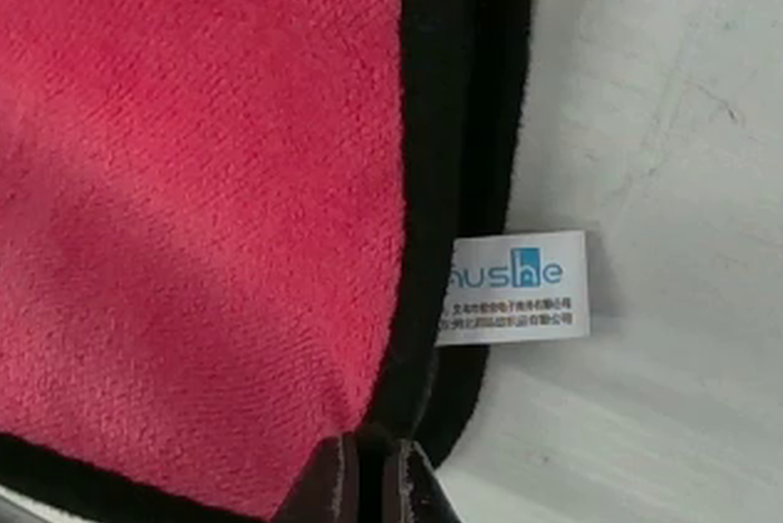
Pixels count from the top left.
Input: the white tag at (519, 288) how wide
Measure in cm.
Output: 2.6
